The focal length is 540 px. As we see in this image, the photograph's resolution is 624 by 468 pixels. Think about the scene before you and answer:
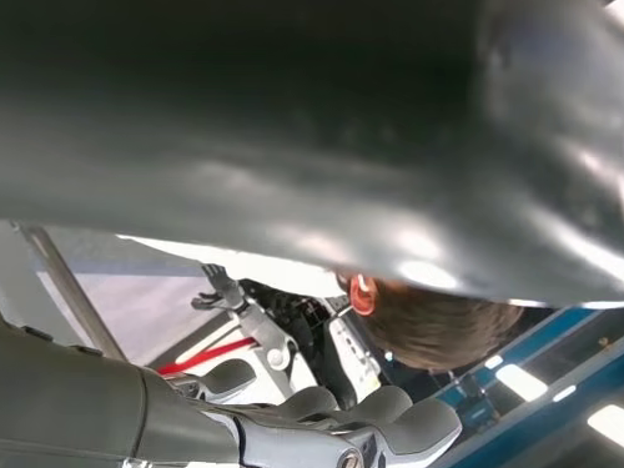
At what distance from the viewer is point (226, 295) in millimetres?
1907

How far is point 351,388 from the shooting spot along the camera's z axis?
1.863 metres

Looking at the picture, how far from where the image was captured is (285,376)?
1.814 meters

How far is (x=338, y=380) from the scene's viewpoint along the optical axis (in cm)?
188.3
